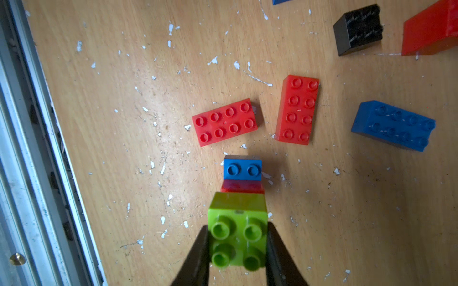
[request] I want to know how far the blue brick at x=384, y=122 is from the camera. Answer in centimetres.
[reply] about 15.9 cm
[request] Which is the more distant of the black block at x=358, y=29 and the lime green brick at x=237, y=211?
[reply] the black block
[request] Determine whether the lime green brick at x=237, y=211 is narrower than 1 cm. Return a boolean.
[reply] false
